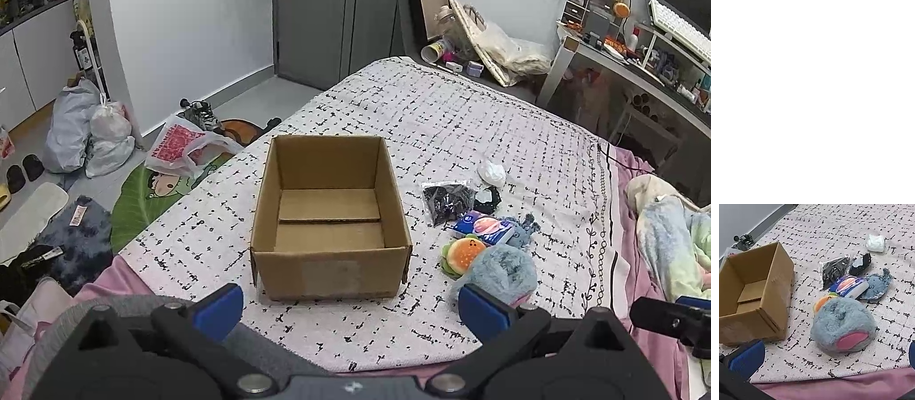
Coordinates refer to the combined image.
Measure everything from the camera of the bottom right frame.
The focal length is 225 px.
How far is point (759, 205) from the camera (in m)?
1.637
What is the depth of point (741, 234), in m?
1.584
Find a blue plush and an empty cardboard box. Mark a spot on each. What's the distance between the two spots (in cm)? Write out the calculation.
Blue plush: at (843, 325), depth ≈ 32.0 cm
Empty cardboard box: at (751, 296), depth ≈ 51.1 cm
Gap across the image ≈ 21.5 cm
Depth gap = 51.1 - 32.0 = 19.1 cm
Total distance = √(gap across the image² + depth gap²) = √(21.5² + 19.1²) = 28.8 cm
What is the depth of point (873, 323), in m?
0.342
